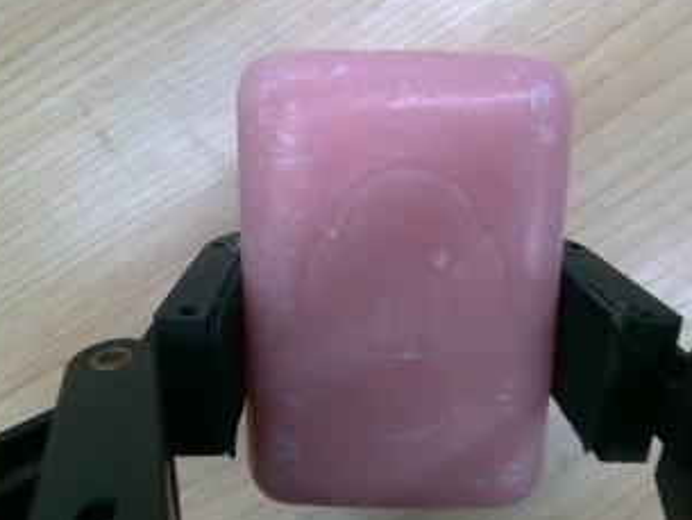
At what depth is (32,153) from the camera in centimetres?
11.8

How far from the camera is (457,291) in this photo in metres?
0.074

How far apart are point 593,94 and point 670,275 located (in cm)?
4.9

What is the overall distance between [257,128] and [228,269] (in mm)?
24

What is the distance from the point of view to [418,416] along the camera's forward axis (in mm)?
77

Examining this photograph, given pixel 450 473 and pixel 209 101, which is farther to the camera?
pixel 209 101

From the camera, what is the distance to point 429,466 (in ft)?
0.258

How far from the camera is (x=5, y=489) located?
6.1 cm

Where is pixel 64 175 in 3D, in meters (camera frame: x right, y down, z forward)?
(-0.068, -0.020, 0.119)

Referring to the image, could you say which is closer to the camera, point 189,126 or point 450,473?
point 450,473

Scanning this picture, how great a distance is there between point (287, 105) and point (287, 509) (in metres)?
0.113

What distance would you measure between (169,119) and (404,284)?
0.249ft

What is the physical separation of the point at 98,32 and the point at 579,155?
0.384 feet

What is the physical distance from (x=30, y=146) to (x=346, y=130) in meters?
0.090

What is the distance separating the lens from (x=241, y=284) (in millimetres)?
81

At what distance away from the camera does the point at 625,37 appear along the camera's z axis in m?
0.114

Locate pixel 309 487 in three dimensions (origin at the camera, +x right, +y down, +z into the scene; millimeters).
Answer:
(-6, 37, 79)

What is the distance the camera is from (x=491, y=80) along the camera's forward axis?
70 mm

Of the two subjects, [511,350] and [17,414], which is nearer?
[511,350]

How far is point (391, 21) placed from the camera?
0.113 m

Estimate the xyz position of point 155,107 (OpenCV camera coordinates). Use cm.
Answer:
(-4.5, -3.6, 11.6)
